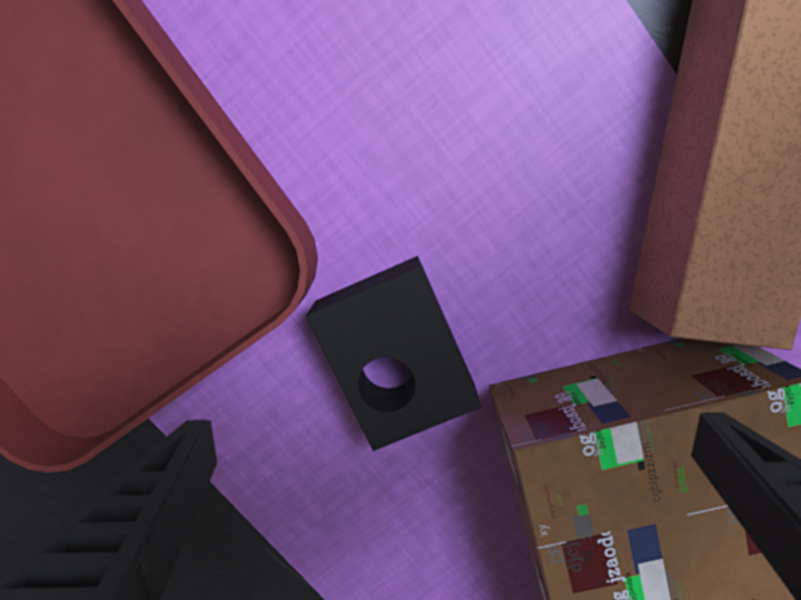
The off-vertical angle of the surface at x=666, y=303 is 0 deg.
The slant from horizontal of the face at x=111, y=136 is 0 deg.
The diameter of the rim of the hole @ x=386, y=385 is 27 mm.
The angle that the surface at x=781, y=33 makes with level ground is 0 deg.
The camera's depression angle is 77 deg.
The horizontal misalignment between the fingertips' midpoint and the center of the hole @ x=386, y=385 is 53 mm.
